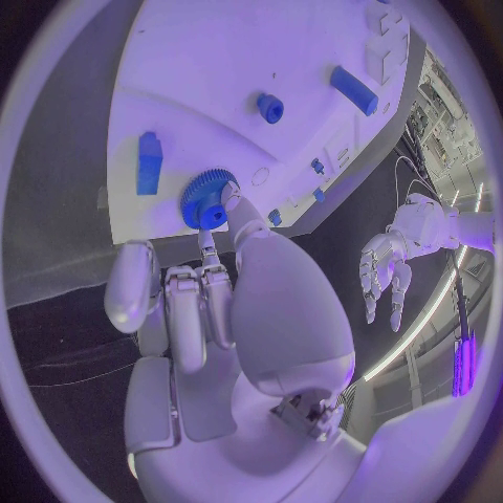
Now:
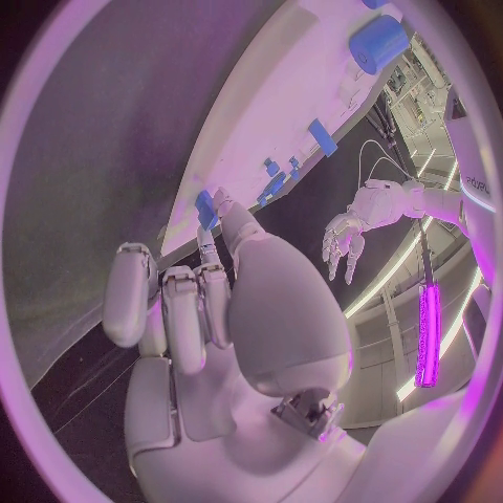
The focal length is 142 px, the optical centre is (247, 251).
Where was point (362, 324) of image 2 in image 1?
[380, 387]
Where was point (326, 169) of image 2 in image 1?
[355, 207]
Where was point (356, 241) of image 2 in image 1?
[402, 270]
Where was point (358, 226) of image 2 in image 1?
[403, 252]
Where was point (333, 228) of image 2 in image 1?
[373, 251]
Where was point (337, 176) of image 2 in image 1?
[367, 216]
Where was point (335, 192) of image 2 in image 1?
[365, 233]
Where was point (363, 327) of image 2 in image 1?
[381, 391]
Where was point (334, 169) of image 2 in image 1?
[364, 208]
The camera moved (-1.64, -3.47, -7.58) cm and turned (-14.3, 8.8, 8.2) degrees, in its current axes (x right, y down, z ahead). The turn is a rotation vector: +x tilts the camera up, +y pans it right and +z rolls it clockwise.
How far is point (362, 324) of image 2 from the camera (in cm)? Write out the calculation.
Match in image 1: (380, 387)
Lens distortion: too large to triangulate
Depth by eye: about 223.8 cm
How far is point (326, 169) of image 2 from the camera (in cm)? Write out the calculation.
Match in image 1: (355, 207)
Lens distortion: too large to triangulate
Depth by eye: about 67.3 cm
